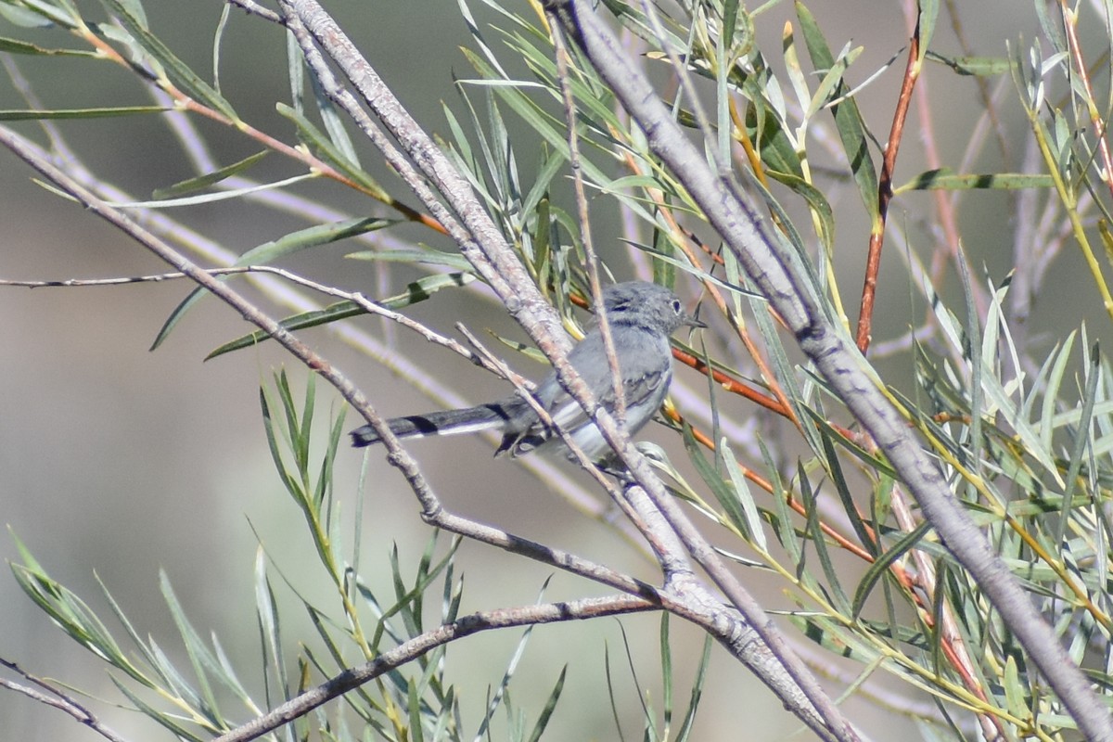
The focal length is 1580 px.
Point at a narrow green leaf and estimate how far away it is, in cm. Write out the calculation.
Position in the image: (350, 311)
Edge pixels: (205, 357), (474, 277)
Apparent size = sqrt((474 - 205)^2 + (357 - 277)^2) = 281 px
Physical size: about 8.6 cm
Depth = focal length * physical size / apparent size = 1580 * 8.6 / 281 = 48.4 cm
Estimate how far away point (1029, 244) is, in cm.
61.0
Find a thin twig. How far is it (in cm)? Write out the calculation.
Position in the image: (886, 196)
Edge pixels: (859, 350), (916, 19)
Apparent size = sqrt((916 - 859)^2 + (350 - 19)^2) = 336 px
Physical size: about 9.1 cm
Depth = focal length * physical size / apparent size = 1580 * 9.1 / 336 = 42.8 cm
